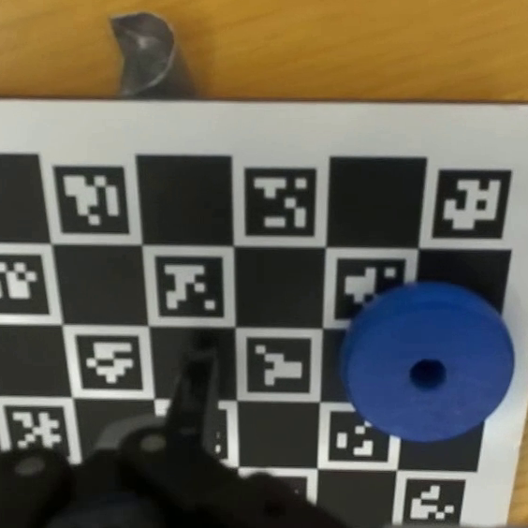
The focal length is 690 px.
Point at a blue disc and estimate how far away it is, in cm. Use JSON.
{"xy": [427, 347], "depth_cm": 14.7}
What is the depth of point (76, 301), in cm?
15.6
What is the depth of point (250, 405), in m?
0.166
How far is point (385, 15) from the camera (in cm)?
14.9
